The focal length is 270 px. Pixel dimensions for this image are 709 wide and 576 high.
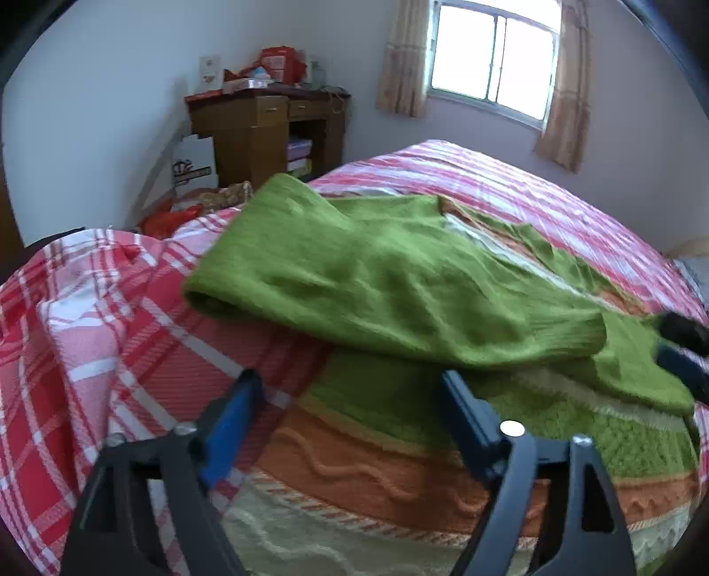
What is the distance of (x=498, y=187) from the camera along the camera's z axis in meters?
0.467

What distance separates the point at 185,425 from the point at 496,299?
0.157m

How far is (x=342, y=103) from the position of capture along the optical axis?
65.54 inches

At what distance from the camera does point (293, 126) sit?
163.5 centimetres

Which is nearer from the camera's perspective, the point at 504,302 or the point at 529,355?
the point at 529,355

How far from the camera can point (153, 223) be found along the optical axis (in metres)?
1.119

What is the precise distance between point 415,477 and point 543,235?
37.7cm

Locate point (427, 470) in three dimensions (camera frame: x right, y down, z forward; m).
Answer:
(0.031, 0.064, 0.086)

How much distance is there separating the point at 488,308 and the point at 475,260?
0.157 ft

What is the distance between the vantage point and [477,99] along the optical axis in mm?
1389

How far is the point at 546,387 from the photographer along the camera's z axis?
0.115 meters

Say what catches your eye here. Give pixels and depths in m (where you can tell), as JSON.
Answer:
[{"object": "wooden desk", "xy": [265, 127], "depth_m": 1.170}, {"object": "sweater", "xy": [399, 287], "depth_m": 0.129}, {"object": "bed", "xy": [110, 337]}, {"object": "window", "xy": [491, 56]}]

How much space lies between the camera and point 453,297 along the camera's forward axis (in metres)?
0.130

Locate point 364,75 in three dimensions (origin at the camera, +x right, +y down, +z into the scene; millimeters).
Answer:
(151, -1771, 1567)

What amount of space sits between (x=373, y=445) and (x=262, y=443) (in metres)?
0.043

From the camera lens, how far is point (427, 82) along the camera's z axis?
1426 mm

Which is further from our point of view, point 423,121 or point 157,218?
point 423,121

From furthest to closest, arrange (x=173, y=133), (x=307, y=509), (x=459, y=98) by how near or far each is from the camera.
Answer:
(x=459, y=98) > (x=173, y=133) > (x=307, y=509)
